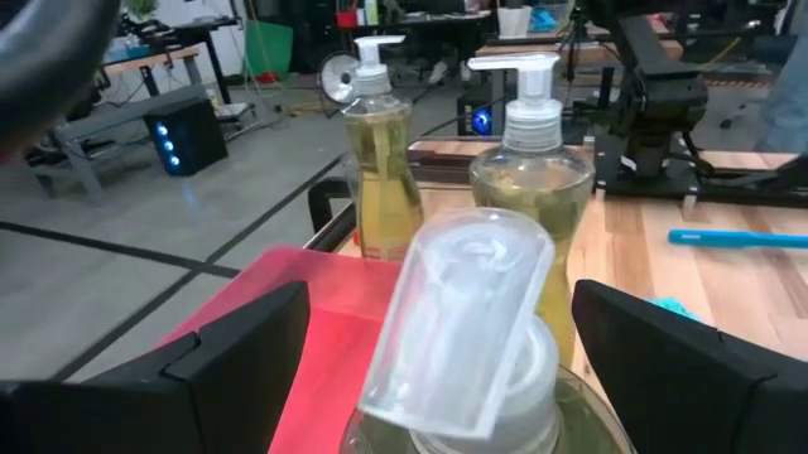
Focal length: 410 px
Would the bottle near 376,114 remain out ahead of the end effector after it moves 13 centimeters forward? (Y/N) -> Y
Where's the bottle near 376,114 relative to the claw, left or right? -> That's left.
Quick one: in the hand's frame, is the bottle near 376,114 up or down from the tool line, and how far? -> Move 3.1 centimeters up.
